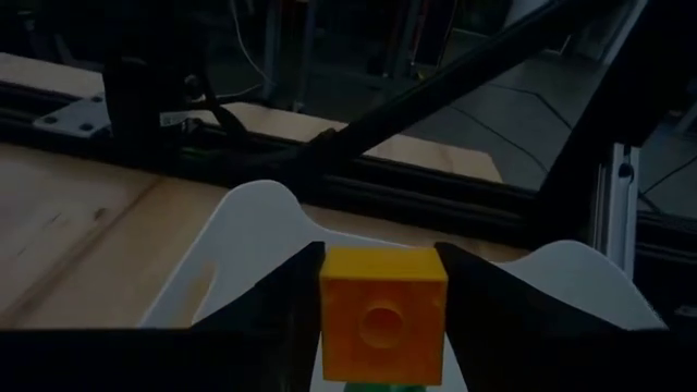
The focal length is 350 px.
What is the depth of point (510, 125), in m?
2.764
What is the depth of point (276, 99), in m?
2.467
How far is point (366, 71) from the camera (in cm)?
281.0
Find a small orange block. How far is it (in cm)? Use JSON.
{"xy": [383, 283], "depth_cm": 8.2}
